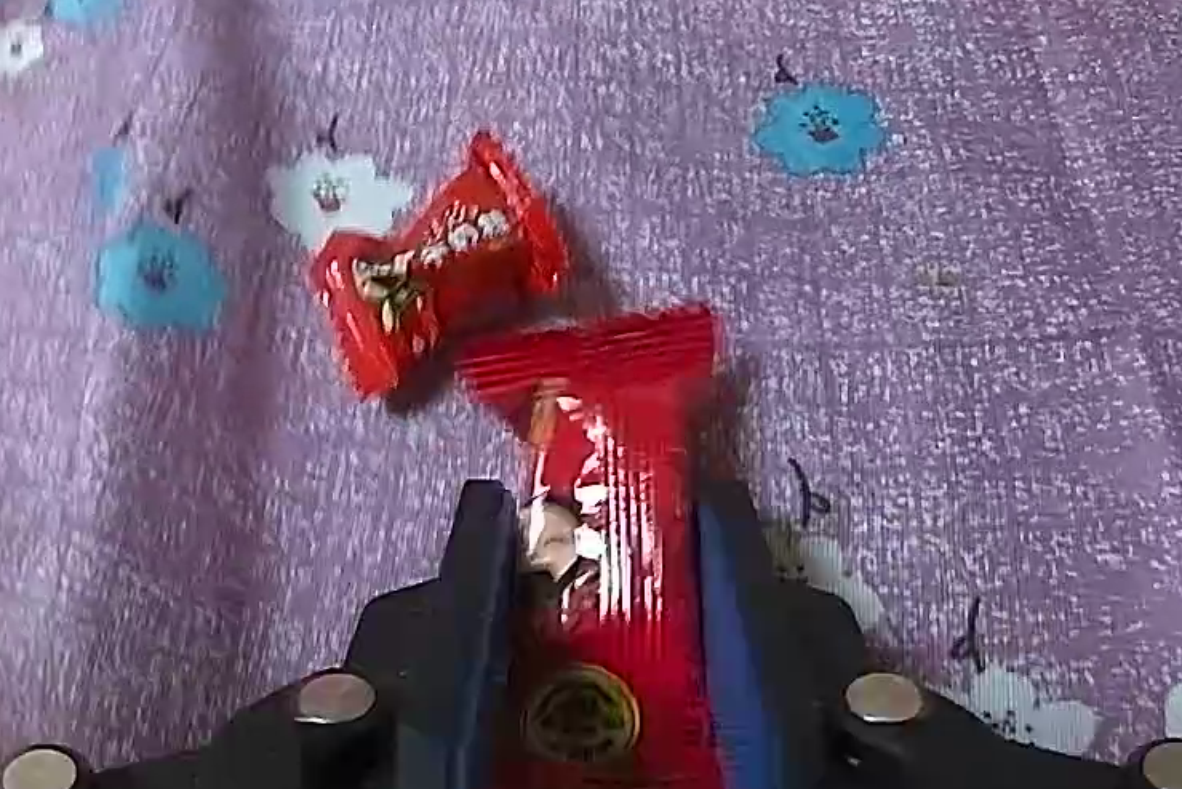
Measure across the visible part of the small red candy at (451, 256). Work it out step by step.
Real size: about 3.9 cm
Edges: (331, 331), (546, 198)
Size in pixels = sqrt((546 - 331)^2 + (331 - 198)^2) = 253 px
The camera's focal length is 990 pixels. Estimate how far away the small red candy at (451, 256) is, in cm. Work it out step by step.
Depth = focal length * real size / size in pixels = 990 * 3.9 / 253 = 15.3 cm
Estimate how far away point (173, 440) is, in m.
0.143
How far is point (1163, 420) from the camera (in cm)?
12.8
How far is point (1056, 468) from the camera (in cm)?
12.8
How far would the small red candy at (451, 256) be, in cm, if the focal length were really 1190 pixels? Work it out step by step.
Depth = focal length * real size / size in pixels = 1190 * 3.9 / 253 = 18.3 cm
